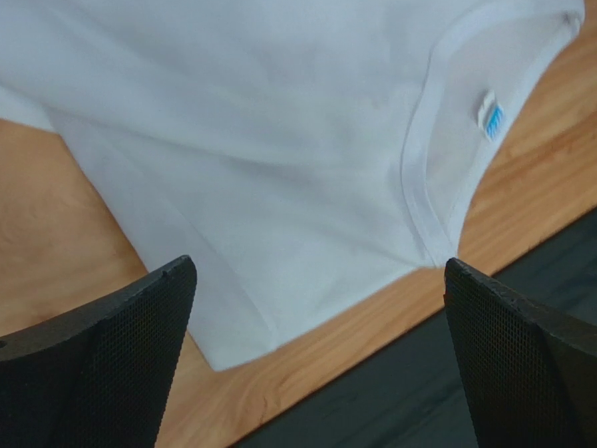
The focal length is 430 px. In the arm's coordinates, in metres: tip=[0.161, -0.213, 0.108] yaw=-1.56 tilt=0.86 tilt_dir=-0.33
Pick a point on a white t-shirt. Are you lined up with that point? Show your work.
White t-shirt: pixel (269, 104)
Where the gripper would land if lowered vertically: (254, 232)
Offset right in the image ~ 0.008 m
Offset up in the image ~ 0.072 m
Image right, in the arm's axes = (cos(yaw), sin(yaw)) = (cos(-1.56), sin(-1.56)) = (0.011, -1.000)
Image up, in the arm's axes = (-sin(yaw), cos(yaw)) = (1.000, 0.011)
Move = offset right * image right + offset up * image up = 0.008 * (0.011, -1.000) + 0.072 * (1.000, 0.011) = (0.072, -0.007) m
Goal = tip + move = (0.161, -0.213) + (0.072, -0.007) = (0.233, -0.220) m
Length of the move = sqrt(0.072**2 + (-0.007)**2) = 0.072 m
Lined up (within 0.02 m)? 0.072 >= 0.02, so no
